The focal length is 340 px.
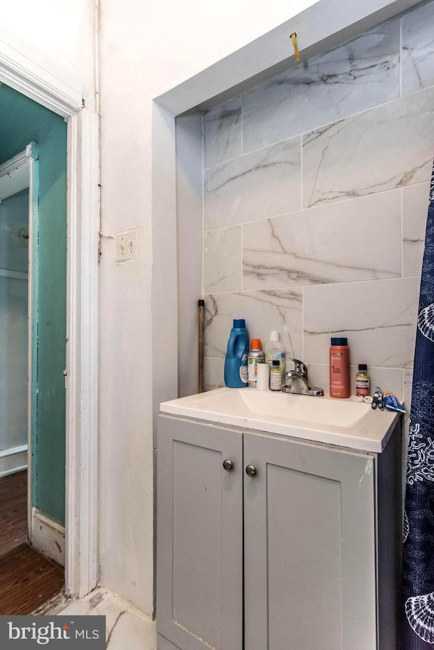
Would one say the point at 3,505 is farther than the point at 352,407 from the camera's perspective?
Yes

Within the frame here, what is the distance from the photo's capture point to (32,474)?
1647mm

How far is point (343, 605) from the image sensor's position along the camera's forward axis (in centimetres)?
72

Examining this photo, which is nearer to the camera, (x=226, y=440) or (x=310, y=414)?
(x=226, y=440)

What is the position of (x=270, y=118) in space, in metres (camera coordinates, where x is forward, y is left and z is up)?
(1.30, -0.20, 0.79)

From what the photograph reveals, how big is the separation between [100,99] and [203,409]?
4.12ft

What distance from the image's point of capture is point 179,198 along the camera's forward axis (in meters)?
1.37

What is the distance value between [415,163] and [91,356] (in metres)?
1.26

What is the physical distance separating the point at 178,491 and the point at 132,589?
1.75 ft

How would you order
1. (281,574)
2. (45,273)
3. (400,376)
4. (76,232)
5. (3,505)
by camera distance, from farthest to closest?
(3,505) → (45,273) → (76,232) → (400,376) → (281,574)

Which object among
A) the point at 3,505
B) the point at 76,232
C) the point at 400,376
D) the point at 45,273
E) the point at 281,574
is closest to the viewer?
the point at 281,574

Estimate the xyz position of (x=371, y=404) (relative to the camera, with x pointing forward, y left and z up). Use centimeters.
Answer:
(101, -46, -24)

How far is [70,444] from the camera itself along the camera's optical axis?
1292 millimetres

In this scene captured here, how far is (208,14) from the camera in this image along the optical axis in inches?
41.3

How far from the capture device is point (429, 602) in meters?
0.81

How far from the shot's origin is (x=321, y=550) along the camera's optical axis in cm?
74

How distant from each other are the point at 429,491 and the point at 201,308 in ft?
3.23

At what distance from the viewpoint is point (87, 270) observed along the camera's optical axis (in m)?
1.30

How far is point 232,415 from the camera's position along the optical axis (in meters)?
0.90

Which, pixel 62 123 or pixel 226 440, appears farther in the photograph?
pixel 62 123

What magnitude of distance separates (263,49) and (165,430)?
1.16m

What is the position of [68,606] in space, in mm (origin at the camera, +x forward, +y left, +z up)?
(1219, 534, -1016)

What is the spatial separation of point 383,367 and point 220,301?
2.23 ft
